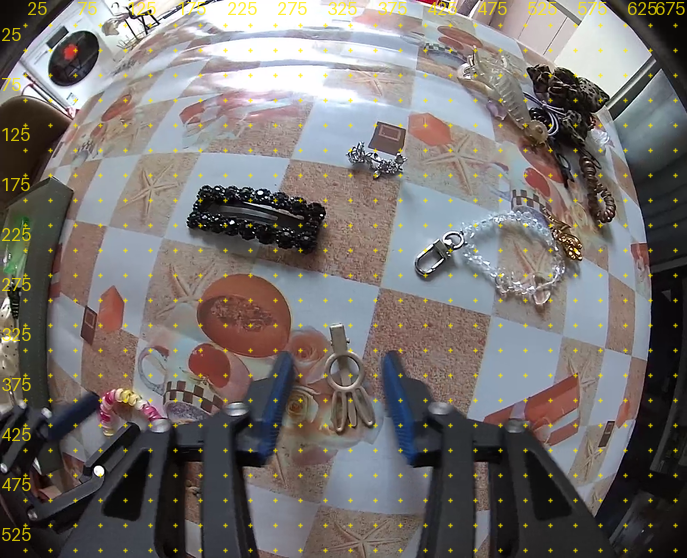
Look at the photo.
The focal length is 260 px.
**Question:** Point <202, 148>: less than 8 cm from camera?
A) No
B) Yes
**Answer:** A

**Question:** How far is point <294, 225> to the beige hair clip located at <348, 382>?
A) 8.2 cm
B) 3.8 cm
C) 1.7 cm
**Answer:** A

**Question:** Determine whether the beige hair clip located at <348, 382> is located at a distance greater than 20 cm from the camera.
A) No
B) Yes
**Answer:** A

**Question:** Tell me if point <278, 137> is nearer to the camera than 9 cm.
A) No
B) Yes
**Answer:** A

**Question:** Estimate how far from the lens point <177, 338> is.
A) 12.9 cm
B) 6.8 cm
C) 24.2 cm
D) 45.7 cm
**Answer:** A

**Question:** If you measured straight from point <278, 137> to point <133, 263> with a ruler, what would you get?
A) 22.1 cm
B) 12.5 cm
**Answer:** B

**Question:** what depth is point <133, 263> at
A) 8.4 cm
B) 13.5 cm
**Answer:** B

